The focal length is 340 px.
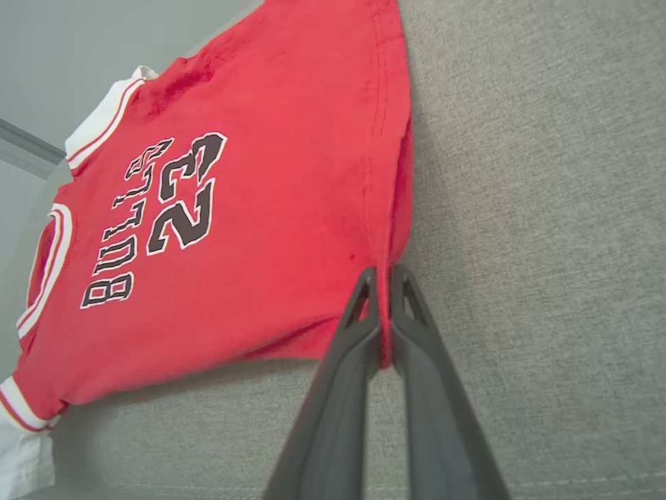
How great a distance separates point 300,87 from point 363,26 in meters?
0.055

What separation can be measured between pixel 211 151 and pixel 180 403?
0.169 m

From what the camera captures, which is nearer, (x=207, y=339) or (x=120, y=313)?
(x=207, y=339)

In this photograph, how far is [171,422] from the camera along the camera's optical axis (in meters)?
0.221

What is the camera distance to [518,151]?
5.46 inches

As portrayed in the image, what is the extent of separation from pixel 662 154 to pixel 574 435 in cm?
10.7

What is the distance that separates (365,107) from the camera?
18.2 cm

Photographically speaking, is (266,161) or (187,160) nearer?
(266,161)

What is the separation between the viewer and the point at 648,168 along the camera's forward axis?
0.111 meters

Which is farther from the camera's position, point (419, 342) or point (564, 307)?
point (564, 307)

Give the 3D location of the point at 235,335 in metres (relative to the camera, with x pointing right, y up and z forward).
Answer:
(-0.049, -0.044, 0.183)

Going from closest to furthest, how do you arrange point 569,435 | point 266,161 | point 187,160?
1. point 569,435
2. point 266,161
3. point 187,160

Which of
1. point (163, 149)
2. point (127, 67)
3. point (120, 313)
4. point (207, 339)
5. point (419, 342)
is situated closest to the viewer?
point (419, 342)

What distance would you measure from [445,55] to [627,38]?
8.2 cm

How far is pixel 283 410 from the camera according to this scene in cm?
17.7

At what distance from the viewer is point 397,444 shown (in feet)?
0.474

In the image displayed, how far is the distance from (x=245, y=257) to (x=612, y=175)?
180 mm

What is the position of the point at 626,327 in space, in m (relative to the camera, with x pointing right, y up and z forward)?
(0.101, -0.027, 0.105)

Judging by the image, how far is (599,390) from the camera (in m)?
0.108

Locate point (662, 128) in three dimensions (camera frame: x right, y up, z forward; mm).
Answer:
(123, 46, 111)

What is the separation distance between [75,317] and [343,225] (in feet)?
0.795

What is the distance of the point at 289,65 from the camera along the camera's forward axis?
0.806ft

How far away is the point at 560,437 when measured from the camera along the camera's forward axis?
0.113 meters
